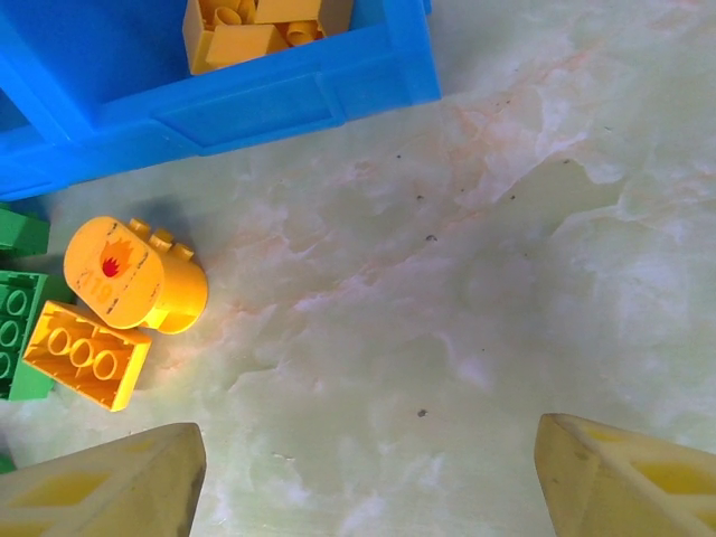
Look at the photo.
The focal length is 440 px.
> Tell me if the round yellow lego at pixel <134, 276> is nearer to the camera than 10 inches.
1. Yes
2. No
1
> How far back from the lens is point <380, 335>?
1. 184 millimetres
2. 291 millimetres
1
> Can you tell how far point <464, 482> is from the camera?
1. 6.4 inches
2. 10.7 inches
1
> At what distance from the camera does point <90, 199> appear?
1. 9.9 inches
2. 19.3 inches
1
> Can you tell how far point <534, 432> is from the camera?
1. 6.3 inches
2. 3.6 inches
1
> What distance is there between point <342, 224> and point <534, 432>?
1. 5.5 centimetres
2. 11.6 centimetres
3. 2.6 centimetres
2
